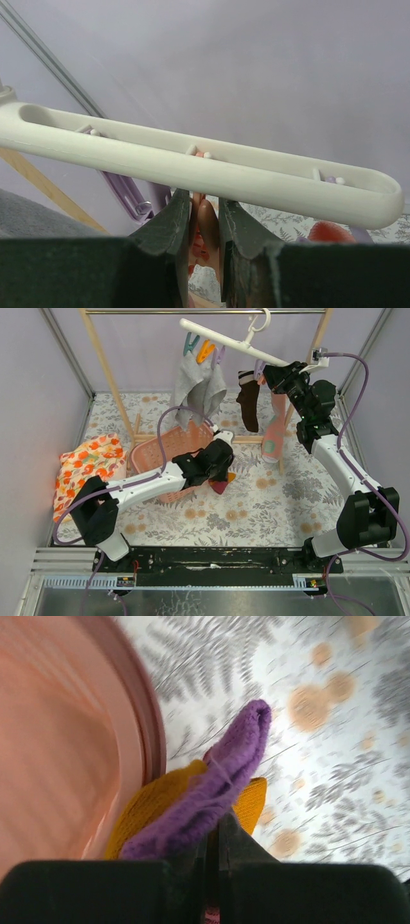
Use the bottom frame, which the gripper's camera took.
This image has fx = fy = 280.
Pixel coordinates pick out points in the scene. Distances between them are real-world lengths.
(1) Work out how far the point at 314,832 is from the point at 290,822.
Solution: 3.1cm
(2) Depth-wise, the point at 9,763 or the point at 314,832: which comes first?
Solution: The point at 9,763
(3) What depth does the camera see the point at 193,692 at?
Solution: 25.8cm
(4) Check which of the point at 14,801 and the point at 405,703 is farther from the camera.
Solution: The point at 405,703
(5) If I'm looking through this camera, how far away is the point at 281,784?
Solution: 27.8cm
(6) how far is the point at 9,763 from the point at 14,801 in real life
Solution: 3.2cm
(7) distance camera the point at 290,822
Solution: 28.3cm
